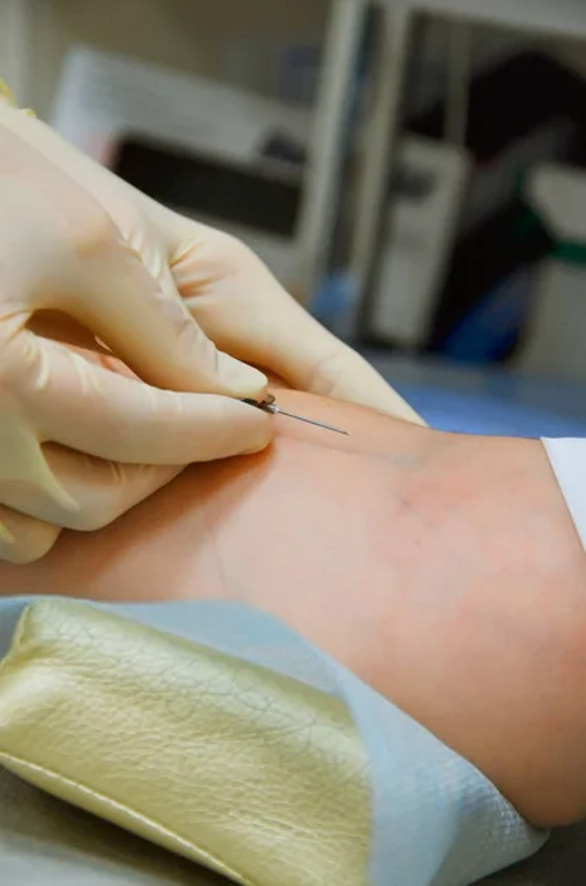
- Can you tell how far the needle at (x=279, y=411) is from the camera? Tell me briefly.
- The depth is 457 mm.
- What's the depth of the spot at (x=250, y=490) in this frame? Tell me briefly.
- Around 437 mm.
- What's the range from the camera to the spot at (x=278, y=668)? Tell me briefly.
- About 392 mm.
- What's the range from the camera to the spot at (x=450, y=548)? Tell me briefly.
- 417 mm.
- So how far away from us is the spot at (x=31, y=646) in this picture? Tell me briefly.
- It's roughly 389 mm from the lens.
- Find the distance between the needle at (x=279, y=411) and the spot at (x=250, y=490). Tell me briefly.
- About 32 mm, straight-line.
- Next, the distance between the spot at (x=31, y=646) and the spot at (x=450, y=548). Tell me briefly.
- About 118 mm, straight-line.
